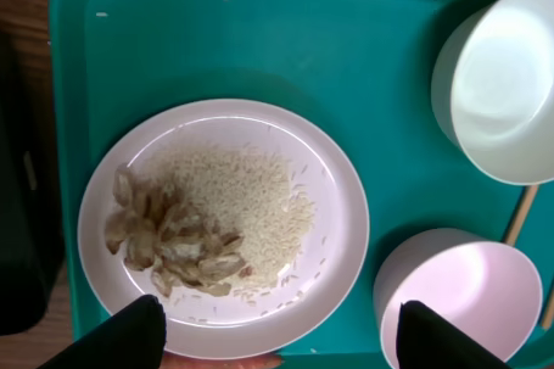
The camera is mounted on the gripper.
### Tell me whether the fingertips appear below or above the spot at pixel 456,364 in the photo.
Above.

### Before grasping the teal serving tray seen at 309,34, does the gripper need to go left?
No.

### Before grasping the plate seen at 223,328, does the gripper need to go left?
Yes.

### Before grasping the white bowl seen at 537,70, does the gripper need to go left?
No.

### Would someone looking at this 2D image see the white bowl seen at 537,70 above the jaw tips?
Yes.

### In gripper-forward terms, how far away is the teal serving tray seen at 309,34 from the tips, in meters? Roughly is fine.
0.19 meters.

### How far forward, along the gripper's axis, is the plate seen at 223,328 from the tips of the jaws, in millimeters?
142 millimeters.

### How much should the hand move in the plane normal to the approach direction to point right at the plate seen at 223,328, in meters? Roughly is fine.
Left: 0.04 meters, down: 0.16 meters.

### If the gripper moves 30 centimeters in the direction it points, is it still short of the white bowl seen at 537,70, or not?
No.

